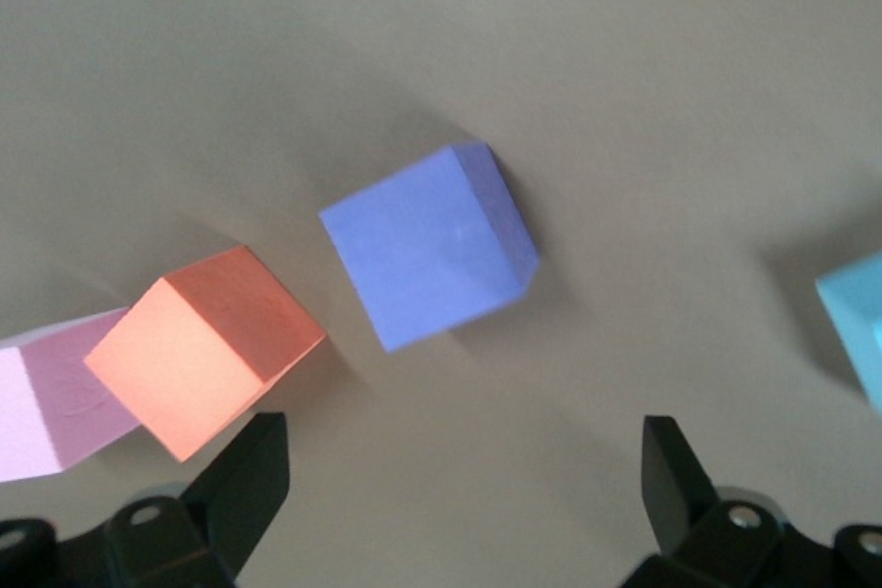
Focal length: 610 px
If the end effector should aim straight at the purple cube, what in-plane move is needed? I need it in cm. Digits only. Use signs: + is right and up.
-1.6, +4.7
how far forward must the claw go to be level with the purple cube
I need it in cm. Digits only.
6.5
